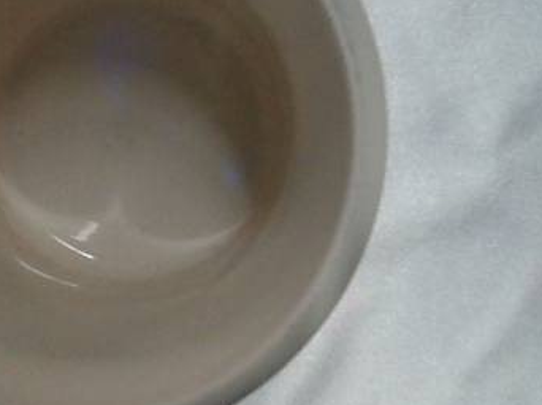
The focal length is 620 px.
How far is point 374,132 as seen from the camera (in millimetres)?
186

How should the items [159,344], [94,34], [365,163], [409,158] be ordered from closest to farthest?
[159,344] < [94,34] < [365,163] < [409,158]

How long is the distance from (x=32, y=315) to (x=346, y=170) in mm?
88

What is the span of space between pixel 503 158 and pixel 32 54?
14.9 cm

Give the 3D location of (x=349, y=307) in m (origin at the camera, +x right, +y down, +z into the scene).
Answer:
(0.026, 0.036, 0.215)

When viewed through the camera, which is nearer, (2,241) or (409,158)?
(2,241)

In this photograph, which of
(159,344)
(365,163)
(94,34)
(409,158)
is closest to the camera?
(159,344)

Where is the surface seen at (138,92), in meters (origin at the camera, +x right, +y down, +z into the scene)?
(-0.034, -0.028, 0.155)

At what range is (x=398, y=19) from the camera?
0.643ft

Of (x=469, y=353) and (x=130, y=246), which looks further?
(x=469, y=353)

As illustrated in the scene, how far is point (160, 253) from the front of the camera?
0.16 metres

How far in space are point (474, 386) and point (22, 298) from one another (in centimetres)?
16.5

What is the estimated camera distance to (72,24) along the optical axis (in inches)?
5.77

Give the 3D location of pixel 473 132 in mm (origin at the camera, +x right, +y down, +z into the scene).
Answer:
(64, -23, 205)

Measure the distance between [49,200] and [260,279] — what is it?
0.190ft

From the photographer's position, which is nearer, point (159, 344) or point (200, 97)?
point (159, 344)

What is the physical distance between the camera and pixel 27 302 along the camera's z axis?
5.04 inches

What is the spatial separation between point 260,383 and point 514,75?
0.14 m

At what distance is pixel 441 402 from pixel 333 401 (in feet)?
0.13

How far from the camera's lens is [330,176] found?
0.536 ft

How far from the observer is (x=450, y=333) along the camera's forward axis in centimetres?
22.0

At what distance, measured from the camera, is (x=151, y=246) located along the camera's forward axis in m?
0.16

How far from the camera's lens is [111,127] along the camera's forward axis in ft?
0.51
